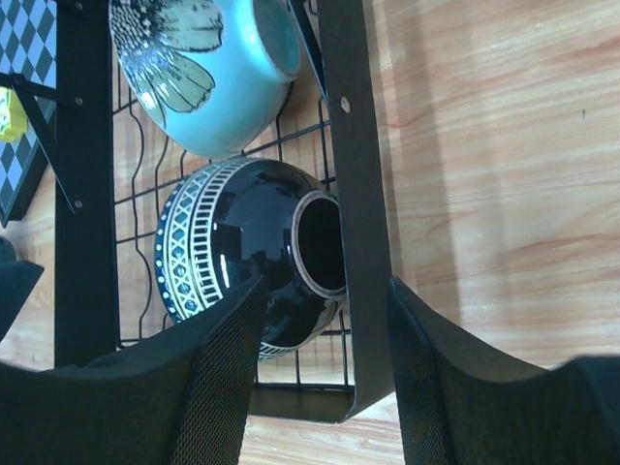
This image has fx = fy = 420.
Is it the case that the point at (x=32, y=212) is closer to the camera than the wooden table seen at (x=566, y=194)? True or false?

false

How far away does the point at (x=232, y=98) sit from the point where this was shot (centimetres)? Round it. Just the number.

23

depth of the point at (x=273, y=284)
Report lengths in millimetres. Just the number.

183

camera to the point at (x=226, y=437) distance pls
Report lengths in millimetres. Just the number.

99

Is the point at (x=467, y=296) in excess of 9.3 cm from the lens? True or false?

true

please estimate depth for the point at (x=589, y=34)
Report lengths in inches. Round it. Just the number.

8

